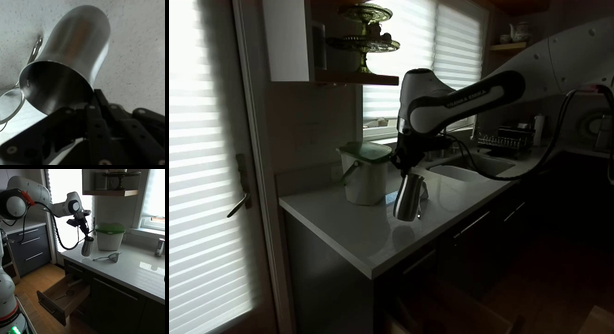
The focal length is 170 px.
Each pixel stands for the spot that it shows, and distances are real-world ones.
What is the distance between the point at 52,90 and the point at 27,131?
103 millimetres

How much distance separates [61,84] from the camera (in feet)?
0.67

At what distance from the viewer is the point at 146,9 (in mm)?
305

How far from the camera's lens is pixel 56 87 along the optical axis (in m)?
0.20

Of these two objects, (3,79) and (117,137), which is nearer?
(117,137)

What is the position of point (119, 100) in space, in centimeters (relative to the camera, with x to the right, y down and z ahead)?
(9.3, 4.6, 44.0)

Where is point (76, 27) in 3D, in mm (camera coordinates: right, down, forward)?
(-6, -53, 164)

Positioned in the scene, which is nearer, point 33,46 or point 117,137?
point 117,137

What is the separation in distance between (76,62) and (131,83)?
0.29 m

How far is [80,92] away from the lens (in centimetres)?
19.8

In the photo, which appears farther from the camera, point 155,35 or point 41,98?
point 155,35

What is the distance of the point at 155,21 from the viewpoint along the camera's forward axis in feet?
1.04

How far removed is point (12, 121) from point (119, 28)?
380 millimetres

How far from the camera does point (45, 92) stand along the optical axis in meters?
0.19

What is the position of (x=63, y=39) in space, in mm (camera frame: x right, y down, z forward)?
(-18, -39, 154)

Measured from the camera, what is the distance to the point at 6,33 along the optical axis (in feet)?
1.03

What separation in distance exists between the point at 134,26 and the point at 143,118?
243 millimetres

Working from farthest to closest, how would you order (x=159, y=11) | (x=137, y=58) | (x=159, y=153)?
(x=137, y=58)
(x=159, y=11)
(x=159, y=153)

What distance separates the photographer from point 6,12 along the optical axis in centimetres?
29.0

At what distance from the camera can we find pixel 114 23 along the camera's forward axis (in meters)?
0.32

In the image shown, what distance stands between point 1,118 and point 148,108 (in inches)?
14.86

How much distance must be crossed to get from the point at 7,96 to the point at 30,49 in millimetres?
146

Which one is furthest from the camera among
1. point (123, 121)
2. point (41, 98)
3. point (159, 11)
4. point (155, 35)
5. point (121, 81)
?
point (121, 81)
